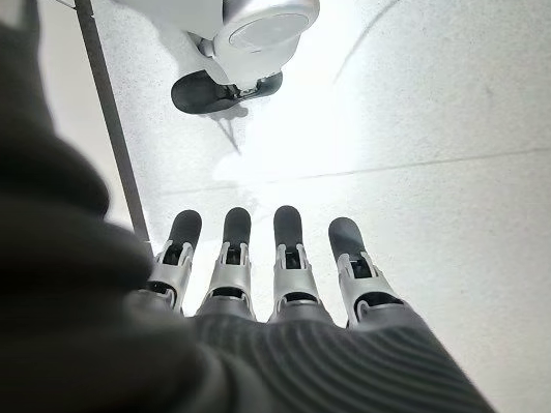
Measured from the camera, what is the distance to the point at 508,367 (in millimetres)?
703

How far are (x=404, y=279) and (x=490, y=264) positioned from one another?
0.151 meters

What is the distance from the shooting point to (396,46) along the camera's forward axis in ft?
1.678

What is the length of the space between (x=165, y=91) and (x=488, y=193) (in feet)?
1.903

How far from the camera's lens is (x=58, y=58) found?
356 mm

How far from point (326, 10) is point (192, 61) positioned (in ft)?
0.719

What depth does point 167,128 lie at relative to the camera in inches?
20.90

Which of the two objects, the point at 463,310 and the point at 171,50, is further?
the point at 463,310

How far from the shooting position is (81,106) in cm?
39.2

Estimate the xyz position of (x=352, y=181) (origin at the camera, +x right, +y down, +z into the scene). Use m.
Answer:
(0.135, -0.044, 0.576)

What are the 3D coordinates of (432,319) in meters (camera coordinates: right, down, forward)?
(0.317, 0.232, 0.665)

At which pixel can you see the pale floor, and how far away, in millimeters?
(448, 95), 535 millimeters

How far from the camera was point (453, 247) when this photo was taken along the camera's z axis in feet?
2.017

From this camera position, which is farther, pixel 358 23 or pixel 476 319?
pixel 476 319

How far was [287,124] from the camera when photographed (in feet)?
1.776

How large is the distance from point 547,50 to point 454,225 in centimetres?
29.4

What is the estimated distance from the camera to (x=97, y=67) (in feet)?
1.606
